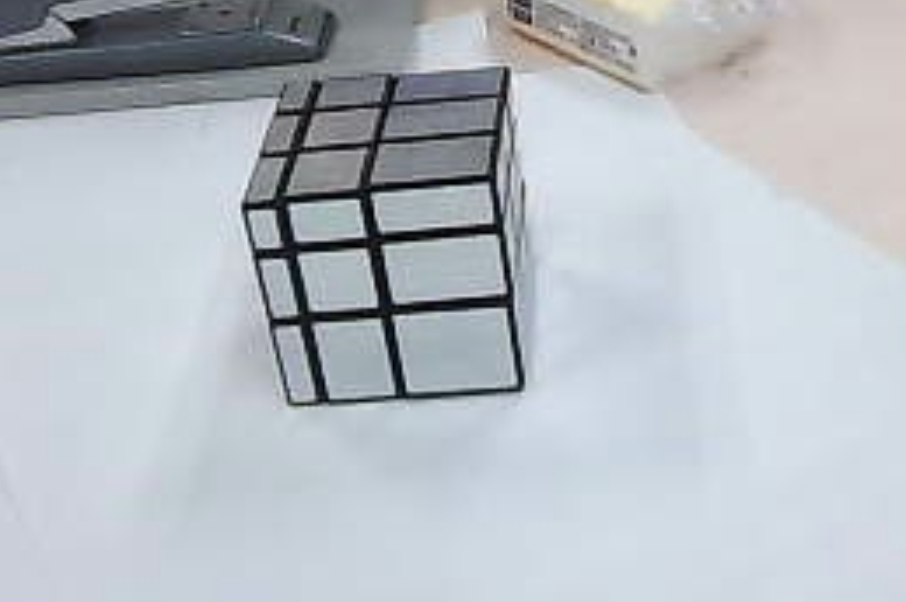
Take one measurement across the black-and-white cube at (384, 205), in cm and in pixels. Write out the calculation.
Real size ~ 7.6 cm
Edges: (376, 79), (397, 397)
Apparent size = sqrt((397 - 376)**2 + (397 - 79)**2) = 319 px
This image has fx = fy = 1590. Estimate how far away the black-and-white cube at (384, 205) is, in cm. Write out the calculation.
Depth = focal length * real size / apparent size = 1590 * 7.6 / 319 = 37.9 cm
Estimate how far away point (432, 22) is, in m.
0.560
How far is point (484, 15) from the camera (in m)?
0.560
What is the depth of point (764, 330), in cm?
38.4
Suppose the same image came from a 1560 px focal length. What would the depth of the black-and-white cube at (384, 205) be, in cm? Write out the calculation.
Depth = focal length * real size / apparent size = 1560 * 7.6 / 319 = 37.2 cm
